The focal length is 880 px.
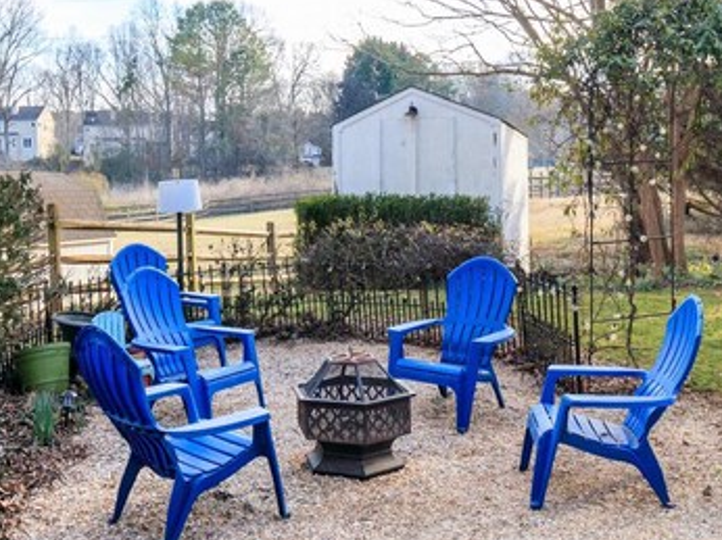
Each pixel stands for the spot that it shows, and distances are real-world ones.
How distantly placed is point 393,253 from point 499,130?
238 inches

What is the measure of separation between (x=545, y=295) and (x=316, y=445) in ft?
10.1

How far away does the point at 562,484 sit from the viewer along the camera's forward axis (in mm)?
4273

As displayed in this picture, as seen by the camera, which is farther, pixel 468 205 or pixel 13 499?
pixel 468 205

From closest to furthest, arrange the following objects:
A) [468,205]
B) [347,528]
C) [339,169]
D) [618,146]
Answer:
[347,528] < [618,146] < [468,205] < [339,169]

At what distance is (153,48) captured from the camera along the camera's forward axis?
116ft

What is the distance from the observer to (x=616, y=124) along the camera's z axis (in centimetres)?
634

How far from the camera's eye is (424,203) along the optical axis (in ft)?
44.9

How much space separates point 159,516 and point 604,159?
159 inches

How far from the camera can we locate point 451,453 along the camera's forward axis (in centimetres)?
490

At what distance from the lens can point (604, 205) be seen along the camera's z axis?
288 inches

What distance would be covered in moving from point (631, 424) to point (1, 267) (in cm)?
433

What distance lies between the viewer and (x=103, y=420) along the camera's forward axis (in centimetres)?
596

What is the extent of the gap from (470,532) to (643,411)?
98 centimetres

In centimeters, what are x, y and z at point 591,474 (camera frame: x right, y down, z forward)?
(117, 104, 442)

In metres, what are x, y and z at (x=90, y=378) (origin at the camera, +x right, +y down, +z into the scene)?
(-1.15, 0.47, 3.80)

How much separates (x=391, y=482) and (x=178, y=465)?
1.21 m

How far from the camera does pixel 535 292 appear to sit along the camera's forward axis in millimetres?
7424

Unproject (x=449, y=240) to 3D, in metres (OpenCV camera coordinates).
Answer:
(1.17, -0.38, 11.58)

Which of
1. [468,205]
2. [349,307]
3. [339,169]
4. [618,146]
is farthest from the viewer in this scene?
[339,169]

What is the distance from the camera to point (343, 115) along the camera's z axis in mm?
32720

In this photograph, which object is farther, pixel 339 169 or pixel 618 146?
pixel 339 169

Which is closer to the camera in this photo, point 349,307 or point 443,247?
point 349,307
